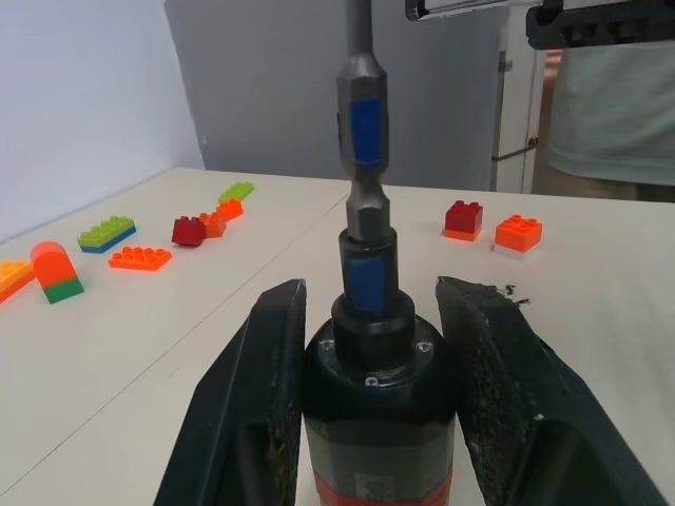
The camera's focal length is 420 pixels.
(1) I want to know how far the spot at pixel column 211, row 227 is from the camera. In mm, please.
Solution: I'd estimate 461 mm.
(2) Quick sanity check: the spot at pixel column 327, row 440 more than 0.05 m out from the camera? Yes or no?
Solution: Yes.
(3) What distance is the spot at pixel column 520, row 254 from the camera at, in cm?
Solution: About 37.0 cm.
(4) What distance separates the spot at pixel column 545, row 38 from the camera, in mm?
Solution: The spot at pixel column 545, row 38 sits about 121 mm away.
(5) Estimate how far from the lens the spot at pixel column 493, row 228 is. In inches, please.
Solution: Approximately 17.0 in.
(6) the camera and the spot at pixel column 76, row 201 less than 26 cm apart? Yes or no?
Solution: No.
